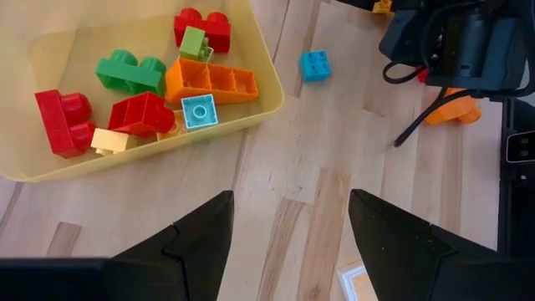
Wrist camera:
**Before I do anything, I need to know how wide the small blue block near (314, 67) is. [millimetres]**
roughly 37 millimetres

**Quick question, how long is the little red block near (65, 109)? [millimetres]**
roughly 65 millimetres

